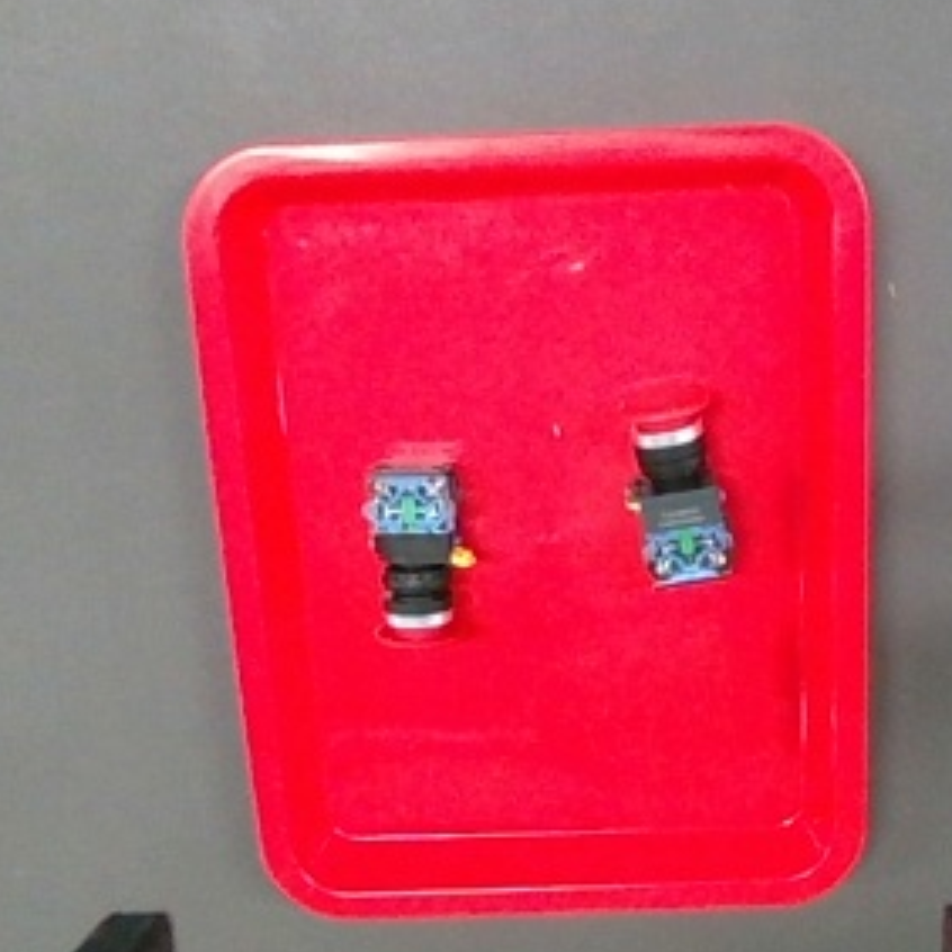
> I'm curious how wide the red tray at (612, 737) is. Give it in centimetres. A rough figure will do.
27 centimetres
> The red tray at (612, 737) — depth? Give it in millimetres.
587 millimetres
